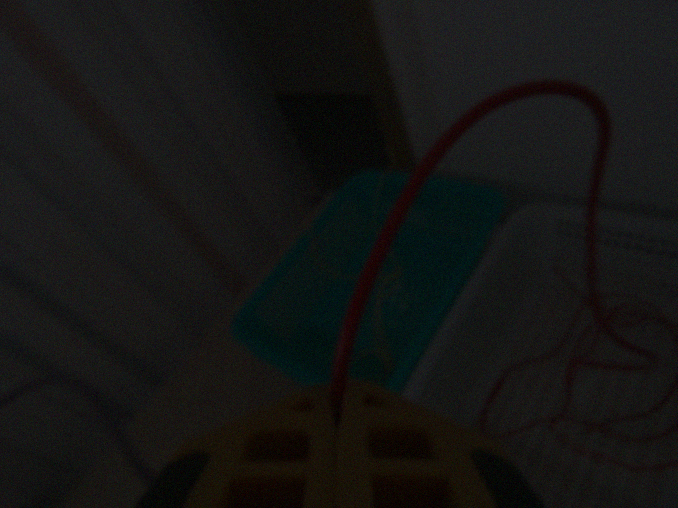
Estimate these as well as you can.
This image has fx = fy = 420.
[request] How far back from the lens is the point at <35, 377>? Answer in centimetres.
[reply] approx. 61 cm
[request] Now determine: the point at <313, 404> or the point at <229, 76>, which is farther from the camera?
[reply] the point at <229, 76>
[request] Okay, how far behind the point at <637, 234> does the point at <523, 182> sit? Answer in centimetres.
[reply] approx. 20 cm
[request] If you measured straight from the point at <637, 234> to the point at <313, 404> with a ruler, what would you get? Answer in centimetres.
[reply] approx. 51 cm
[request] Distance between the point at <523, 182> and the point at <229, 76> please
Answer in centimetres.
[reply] approx. 52 cm
